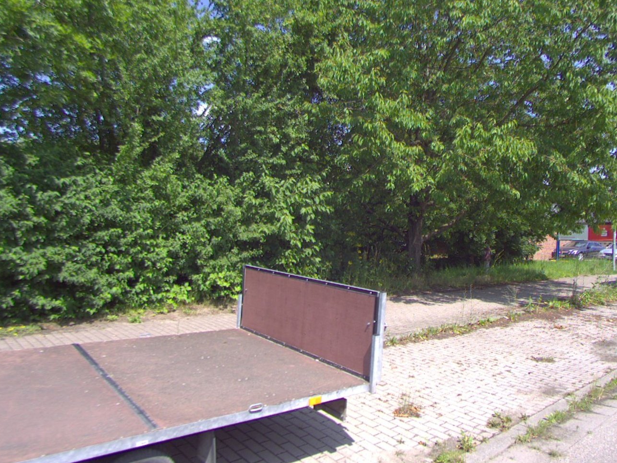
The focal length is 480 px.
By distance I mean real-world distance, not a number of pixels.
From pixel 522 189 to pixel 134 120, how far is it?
28.5ft

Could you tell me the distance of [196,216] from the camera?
843 cm

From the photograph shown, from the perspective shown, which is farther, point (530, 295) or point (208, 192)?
point (530, 295)

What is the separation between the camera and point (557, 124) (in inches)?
402

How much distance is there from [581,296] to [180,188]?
9.27 m

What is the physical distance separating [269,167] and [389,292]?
151 inches

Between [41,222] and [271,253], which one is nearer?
[41,222]

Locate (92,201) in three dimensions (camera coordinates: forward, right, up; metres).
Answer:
(6.68, -2.99, 0.39)

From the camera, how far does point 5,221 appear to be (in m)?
6.06

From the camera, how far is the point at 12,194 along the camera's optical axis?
6133 millimetres

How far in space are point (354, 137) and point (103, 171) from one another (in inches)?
167

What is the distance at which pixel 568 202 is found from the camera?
10766mm

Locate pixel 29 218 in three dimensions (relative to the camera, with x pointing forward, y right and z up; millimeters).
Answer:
(6214, -3575, 162)

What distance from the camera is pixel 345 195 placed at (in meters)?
10.9

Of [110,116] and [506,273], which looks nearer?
[110,116]

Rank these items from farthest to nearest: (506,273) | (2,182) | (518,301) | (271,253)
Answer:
(506,273), (518,301), (271,253), (2,182)

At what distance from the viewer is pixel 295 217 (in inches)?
368

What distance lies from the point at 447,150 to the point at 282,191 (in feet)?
11.6

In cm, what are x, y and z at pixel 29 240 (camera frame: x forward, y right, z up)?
(619, -356, -11)

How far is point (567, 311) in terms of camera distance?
9.61 m

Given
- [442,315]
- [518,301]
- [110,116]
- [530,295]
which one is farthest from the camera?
[530,295]

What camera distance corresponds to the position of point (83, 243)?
6723mm

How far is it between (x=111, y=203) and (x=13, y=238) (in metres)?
1.34
